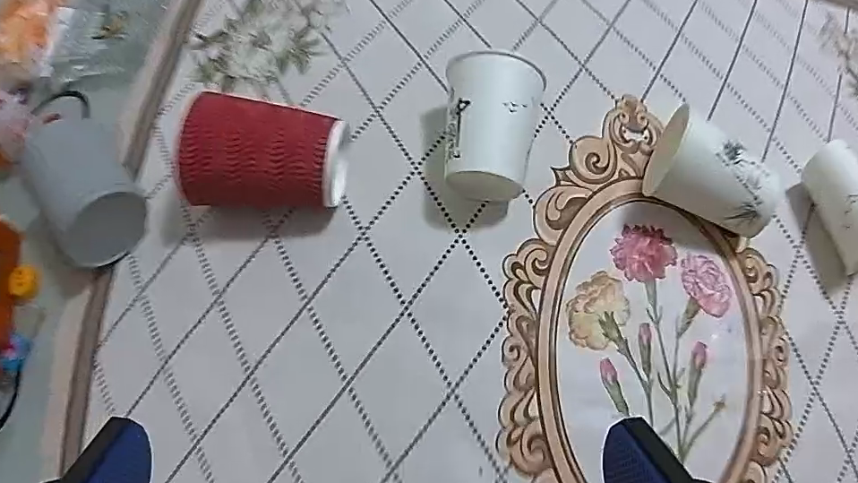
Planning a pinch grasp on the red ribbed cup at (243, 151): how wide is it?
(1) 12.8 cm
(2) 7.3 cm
2
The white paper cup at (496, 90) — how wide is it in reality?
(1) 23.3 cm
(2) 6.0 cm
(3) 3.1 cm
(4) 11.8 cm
2
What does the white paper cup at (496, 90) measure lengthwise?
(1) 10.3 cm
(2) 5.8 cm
1
